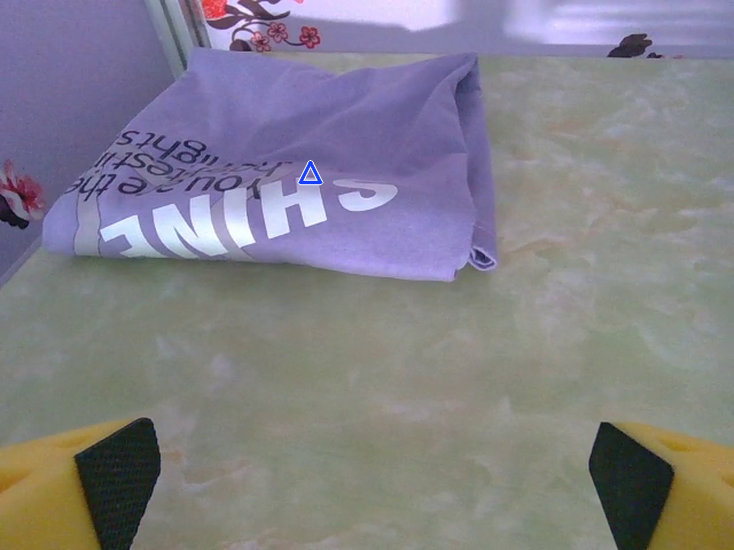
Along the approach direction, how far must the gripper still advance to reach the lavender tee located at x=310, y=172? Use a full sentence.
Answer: The axial distance from the jaws to the lavender tee located at x=310, y=172 is 0.145 m.
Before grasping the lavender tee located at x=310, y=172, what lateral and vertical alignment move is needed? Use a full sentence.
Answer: To line the gripper up with the lavender tee located at x=310, y=172, it should move 0.031 m left and 0.009 m up.
